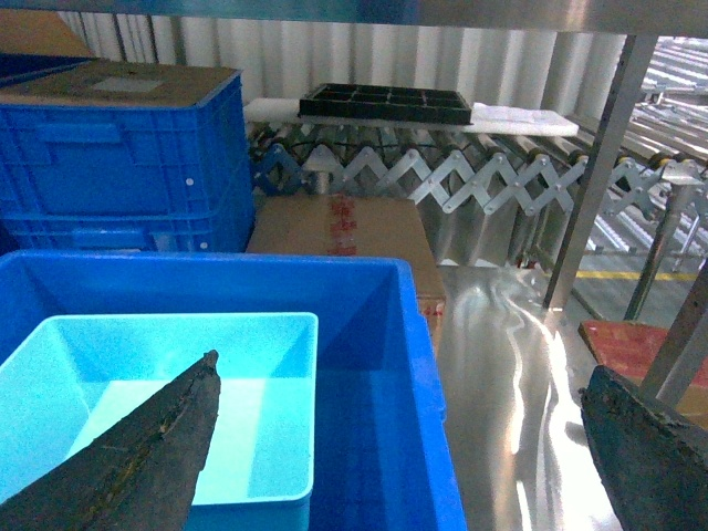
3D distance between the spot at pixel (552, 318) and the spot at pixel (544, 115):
68cm
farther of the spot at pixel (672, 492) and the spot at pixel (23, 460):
the spot at pixel (23, 460)
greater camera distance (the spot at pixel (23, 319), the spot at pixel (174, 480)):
the spot at pixel (23, 319)
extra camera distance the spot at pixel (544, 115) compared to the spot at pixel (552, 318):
32cm
